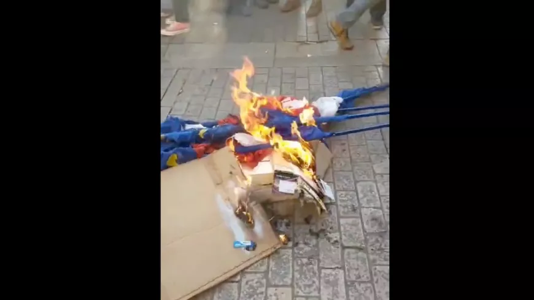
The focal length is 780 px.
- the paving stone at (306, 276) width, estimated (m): 0.11
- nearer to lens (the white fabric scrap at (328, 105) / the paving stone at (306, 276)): paving stone
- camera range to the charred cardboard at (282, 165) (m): 4.01
